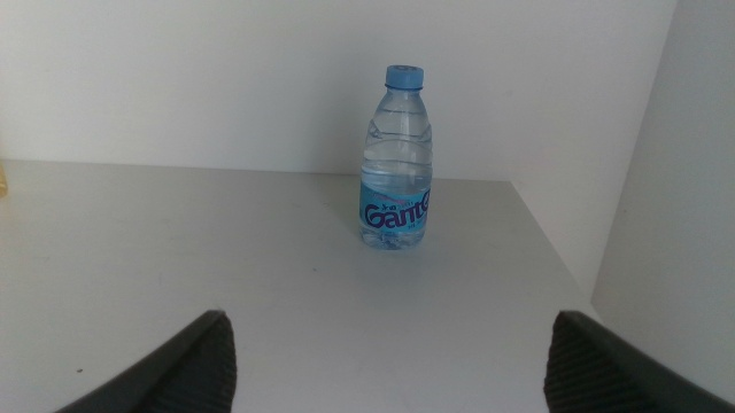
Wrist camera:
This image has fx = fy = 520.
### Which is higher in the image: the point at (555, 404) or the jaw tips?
the jaw tips

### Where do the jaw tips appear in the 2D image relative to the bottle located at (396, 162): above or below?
below

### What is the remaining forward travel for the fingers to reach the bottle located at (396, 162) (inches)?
14.0

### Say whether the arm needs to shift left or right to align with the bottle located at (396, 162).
right

